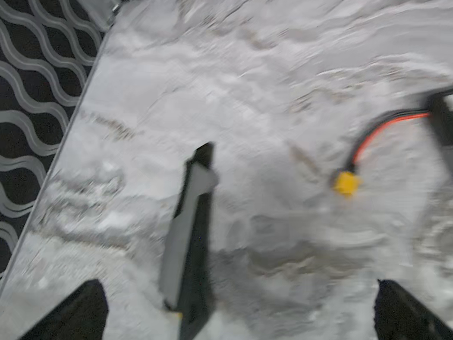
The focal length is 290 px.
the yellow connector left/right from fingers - Right by 0.081 meters.
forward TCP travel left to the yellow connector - 0.122 meters.
